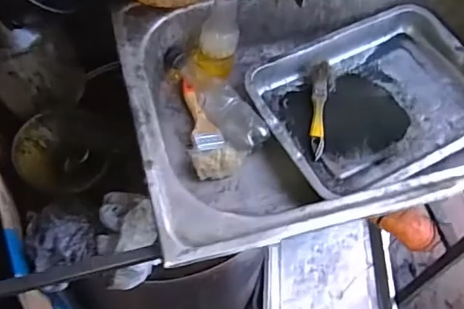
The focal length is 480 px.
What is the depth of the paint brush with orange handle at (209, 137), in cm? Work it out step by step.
Endpoints: (180, 82), (240, 166)
Real size: about 14.8 cm
Size in the image = sqrt((240 - 180)^2 + (166 - 82)^2) = 103 px
Distance = focal length * real size / size in the image = 480 * 14.8 / 103 = 69.0 cm
